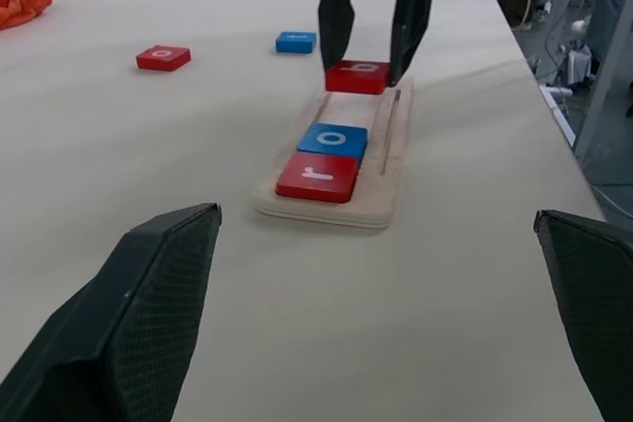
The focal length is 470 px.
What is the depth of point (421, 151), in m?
0.251
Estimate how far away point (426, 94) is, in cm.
32.3
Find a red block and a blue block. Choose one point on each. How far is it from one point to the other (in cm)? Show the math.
Red block: at (357, 77), depth: about 24.8 cm
Blue block: at (325, 138), depth: about 23.9 cm
Difference in the image plane: about 3.7 cm
Depth difference = 24.8 - 23.9 = 0.9 cm
Straight-line distance = sqrt(difference in the image plane^2 + depth difference^2) = sqrt(3.7^2 + 0.9^2) = 3.8 cm
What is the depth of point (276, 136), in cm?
25.8
